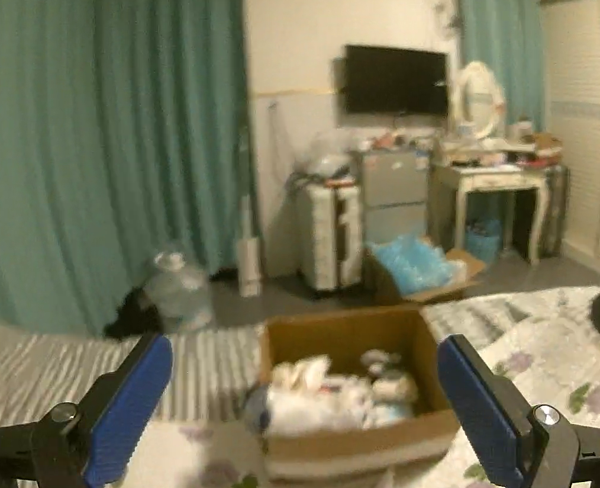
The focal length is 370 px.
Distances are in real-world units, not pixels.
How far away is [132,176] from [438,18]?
2.235 m

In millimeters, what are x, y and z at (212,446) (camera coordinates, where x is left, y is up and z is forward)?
(111, -256, 401)

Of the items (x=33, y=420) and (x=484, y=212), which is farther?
(x=484, y=212)

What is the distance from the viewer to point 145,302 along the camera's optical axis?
6.019 feet

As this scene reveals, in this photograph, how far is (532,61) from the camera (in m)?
2.092

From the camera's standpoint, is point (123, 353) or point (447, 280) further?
point (447, 280)

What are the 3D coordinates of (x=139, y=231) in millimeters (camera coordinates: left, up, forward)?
(995, 73, 2113)

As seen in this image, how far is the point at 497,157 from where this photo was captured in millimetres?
2030

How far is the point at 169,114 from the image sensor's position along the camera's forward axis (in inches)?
77.31

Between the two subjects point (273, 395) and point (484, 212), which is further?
point (484, 212)

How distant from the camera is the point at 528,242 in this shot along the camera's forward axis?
7.362 ft

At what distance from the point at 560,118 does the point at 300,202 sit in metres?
2.095

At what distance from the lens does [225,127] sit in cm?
207.3

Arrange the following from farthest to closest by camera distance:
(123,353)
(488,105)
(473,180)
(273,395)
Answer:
(488,105) > (473,180) > (123,353) > (273,395)

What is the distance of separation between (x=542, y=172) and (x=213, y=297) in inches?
88.75

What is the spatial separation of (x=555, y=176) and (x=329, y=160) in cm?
158.4

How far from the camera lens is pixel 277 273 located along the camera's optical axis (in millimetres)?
2368

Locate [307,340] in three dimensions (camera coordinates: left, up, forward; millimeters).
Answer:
(-10, -127, 469)

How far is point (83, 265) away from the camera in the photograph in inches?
60.30

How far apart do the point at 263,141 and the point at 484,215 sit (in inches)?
62.10

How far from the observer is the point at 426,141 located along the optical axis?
2215 mm

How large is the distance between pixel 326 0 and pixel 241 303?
6.223ft

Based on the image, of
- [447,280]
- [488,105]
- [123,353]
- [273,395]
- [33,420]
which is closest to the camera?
[273,395]
